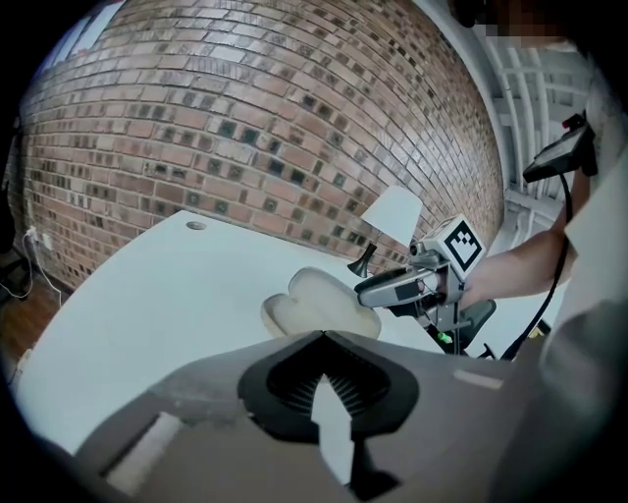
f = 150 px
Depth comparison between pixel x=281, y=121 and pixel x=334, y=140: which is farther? Pixel x=334, y=140
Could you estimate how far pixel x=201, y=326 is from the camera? 157 mm
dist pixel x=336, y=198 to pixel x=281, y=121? 327 mm
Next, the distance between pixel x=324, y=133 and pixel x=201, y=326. 591 mm
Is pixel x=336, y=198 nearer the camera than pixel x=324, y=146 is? No
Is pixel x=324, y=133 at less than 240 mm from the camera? No
